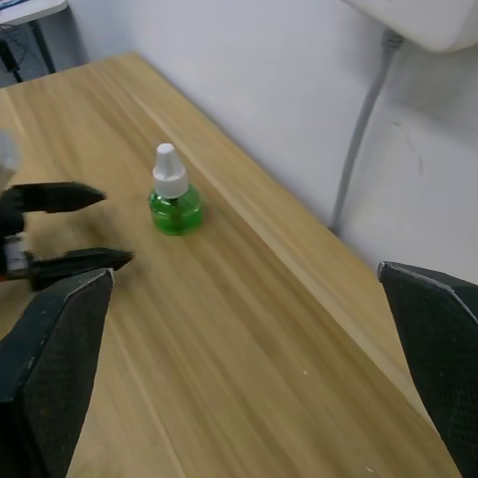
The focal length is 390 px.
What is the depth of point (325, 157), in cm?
34.5
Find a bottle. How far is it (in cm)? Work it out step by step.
Position in the image: (173, 199)
Edges: (163, 143), (181, 234)
Size in the image = √((181 - 163)² + (234 - 143)²) = 93 px
Real size ≈ 7.6 cm
Distance from the camera = focal length × real size / size in the image = 390 × 7.6 / 93 = 31.9 cm
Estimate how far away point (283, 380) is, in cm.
24.7
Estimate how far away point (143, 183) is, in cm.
37.1
